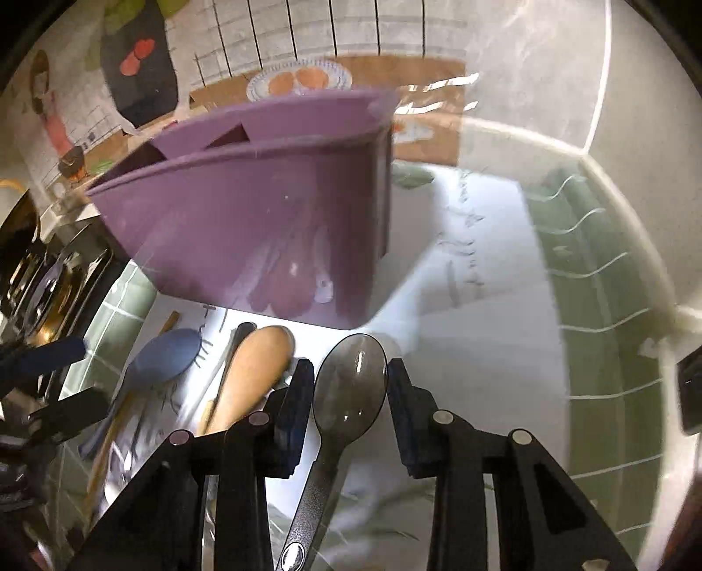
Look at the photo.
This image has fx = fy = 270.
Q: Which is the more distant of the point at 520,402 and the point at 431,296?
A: The point at 431,296, I'd say.
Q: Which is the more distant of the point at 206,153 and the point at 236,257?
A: The point at 236,257, I'd say.
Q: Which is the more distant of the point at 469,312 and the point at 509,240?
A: The point at 509,240, I'd say.
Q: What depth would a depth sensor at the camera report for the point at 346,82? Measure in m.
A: Roughly 0.20 meters from the viewpoint.
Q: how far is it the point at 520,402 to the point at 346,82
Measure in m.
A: approx 0.30 meters
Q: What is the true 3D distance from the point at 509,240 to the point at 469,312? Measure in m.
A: Close to 0.08 meters.
